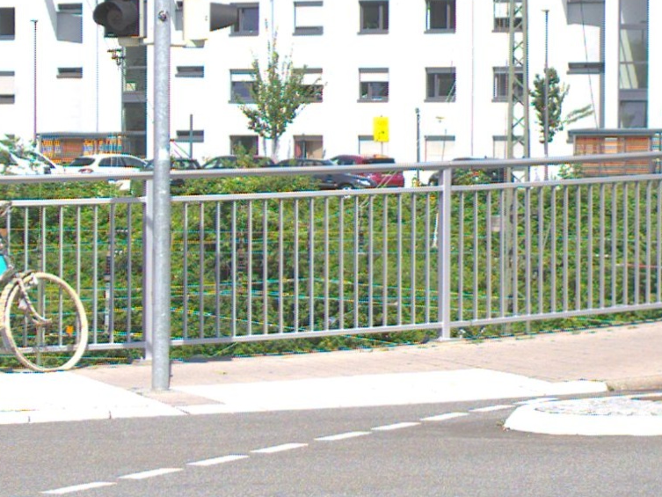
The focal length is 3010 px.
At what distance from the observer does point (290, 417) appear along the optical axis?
1792cm

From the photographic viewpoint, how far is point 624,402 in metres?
17.3

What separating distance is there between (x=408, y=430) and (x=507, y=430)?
0.55 meters

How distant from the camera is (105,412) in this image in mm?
17977

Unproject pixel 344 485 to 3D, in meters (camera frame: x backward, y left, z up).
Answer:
(-13.80, -0.06, -1.08)

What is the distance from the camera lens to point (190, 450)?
15.6 meters

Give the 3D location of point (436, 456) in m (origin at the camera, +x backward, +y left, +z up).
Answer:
(-15.23, -0.53, -1.04)

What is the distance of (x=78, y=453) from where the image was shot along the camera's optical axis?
51.1 feet

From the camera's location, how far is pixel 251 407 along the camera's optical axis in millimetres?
18527

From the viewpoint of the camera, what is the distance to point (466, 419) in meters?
17.4

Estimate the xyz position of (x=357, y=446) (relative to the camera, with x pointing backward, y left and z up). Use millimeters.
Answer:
(-15740, -139, -1024)

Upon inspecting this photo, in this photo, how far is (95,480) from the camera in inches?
556

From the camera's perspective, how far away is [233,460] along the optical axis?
15019 mm
